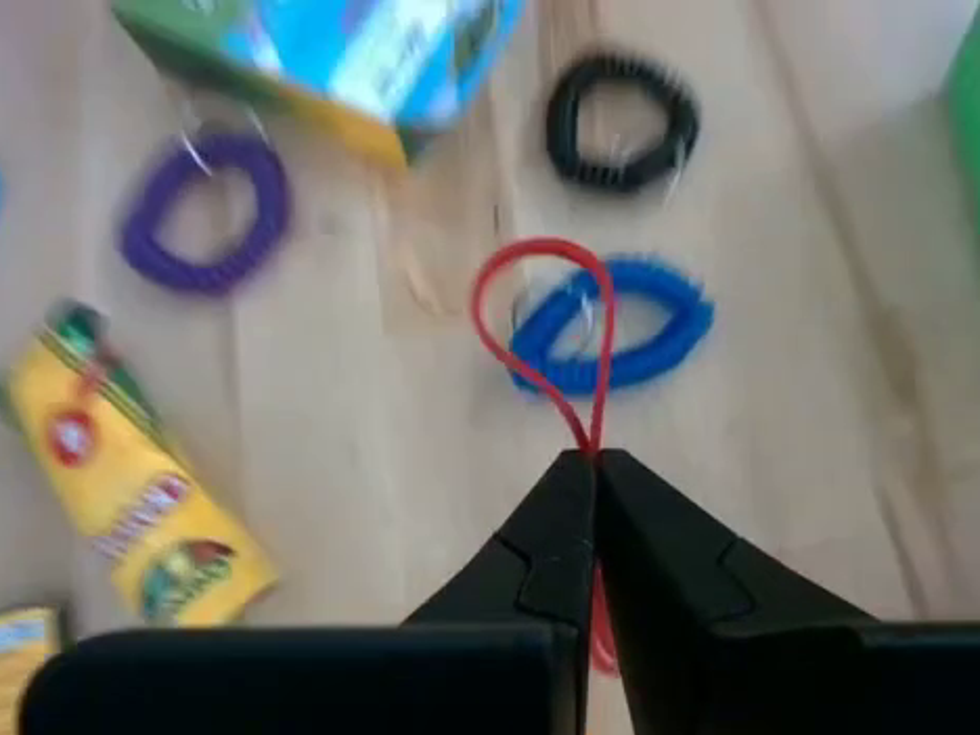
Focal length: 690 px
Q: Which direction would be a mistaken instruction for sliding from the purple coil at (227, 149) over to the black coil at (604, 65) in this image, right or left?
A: left
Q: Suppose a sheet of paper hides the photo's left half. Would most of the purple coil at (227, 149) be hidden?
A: yes
